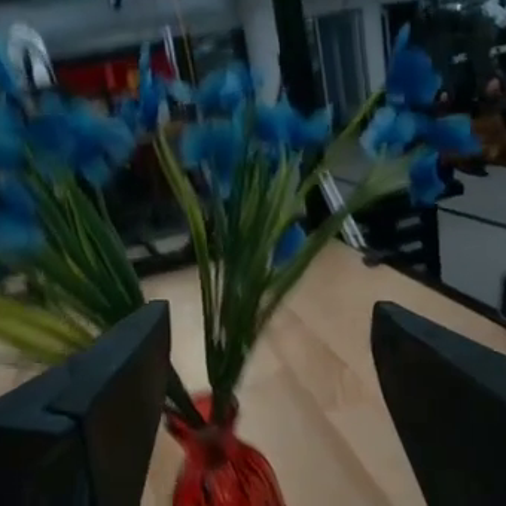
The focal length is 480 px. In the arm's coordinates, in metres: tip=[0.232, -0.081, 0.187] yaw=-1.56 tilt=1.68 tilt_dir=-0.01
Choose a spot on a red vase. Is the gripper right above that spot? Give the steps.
Red vase: pixel (225, 469)
Spot straight below the gripper: below the picture
Gap right in the picture ≈ -0.036 m
Gap up in the picture ≈ 0.106 m
Picture right, in the arm's axes = (cos(yaw), sin(yaw)) = (cos(-1.56), sin(-1.56)) = (0.011, -1.000)
Picture up, in the arm's axes = (-sin(yaw), cos(yaw)) = (1.000, 0.011)
Move = gap right * picture right + gap up * picture up = -0.036 * (0.011, -1.000) + 0.106 * (1.000, 0.011) = (0.106, 0.037) m
New position = tip + move = (0.232, -0.081) + (0.106, 0.037) = (0.338, -0.044) m
Length of the move = sqrt(0.106^2 + 0.037^2) = 0.112 m
Lined up (within 0.02 m)? 0.112 >= 0.02, so no
